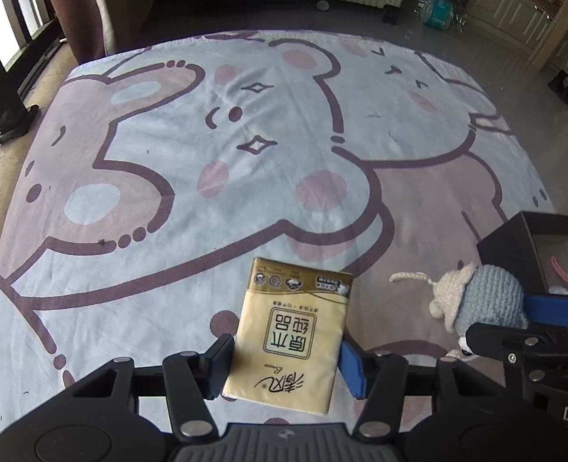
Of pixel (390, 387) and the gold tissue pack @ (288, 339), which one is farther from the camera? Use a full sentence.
Comparing pixel (390, 387) and the gold tissue pack @ (288, 339), the more distant object is the gold tissue pack @ (288, 339).
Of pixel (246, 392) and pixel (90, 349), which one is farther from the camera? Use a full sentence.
Comparing pixel (246, 392) and pixel (90, 349), the more distant object is pixel (90, 349).
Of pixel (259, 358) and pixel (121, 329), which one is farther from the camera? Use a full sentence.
Comparing pixel (259, 358) and pixel (121, 329), the more distant object is pixel (121, 329).
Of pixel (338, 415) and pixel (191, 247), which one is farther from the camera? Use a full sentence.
Comparing pixel (338, 415) and pixel (191, 247), the more distant object is pixel (191, 247).
